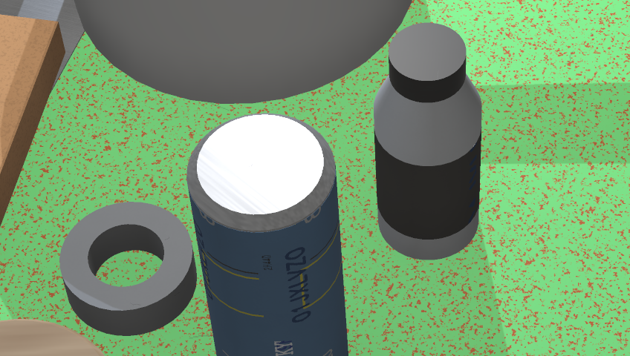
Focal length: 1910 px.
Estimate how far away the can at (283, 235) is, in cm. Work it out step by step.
Real size ~ 5.2 cm
Edge pixels: (196, 241), (340, 232)
Size in pixels = sqrt((340 - 196)**2 + (241 - 232)**2) = 144 px
Distance = focal length * real size / size in pixels = 1910 * 5.2 / 144 = 69.0 cm
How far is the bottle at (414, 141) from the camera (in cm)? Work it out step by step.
Real size ~ 4.3 cm
Edge pixels: (374, 141), (481, 141)
Size in pixels = 481 - 374 = 107 px
Distance = focal length * real size / size in pixels = 1910 * 4.3 / 107 = 76.8 cm
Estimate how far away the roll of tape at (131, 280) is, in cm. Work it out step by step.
Real size ~ 5.9 cm
Edge pixels: (112, 204), (145, 333)
Size in pixels = sqrt((145 - 112)**2 + (333 - 204)**2) = 133 px
Distance = focal length * real size / size in pixels = 1910 * 5.9 / 133 = 84.7 cm
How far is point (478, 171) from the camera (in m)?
0.786
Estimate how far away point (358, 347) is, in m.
0.786
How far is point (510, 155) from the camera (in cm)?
84.3
